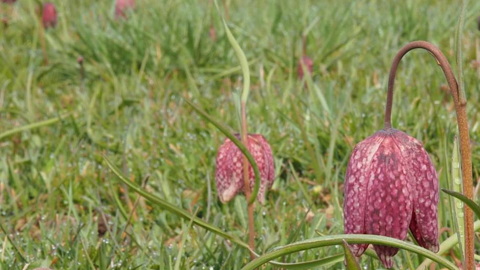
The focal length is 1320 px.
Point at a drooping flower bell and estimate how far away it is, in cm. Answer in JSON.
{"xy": [392, 193], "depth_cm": 36.8}
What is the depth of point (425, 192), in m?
0.373
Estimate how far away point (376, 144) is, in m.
0.370
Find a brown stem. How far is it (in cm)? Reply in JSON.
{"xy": [469, 269], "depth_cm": 36.7}
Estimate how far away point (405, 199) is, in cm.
36.9
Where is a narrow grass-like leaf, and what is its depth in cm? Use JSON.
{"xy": [322, 245], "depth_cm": 36.0}
